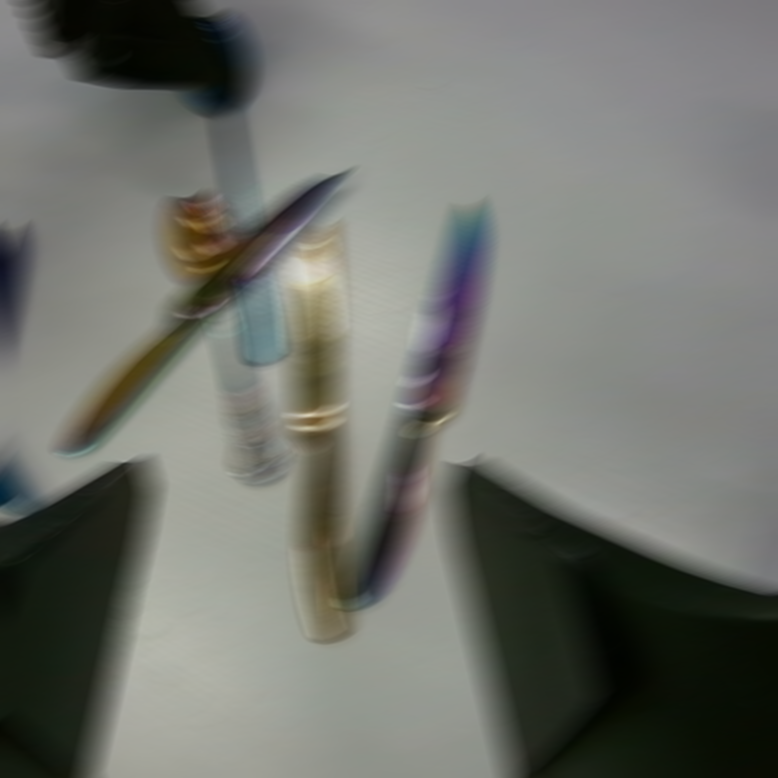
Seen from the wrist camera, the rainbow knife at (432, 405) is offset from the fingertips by 3 in to the right.
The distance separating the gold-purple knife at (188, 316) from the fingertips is 9 in.
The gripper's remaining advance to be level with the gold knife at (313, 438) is 5 in.
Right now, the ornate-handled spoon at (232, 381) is 8 in from the gripper tips.
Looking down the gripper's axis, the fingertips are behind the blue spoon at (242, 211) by 9 in.
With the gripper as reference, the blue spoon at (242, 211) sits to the left.
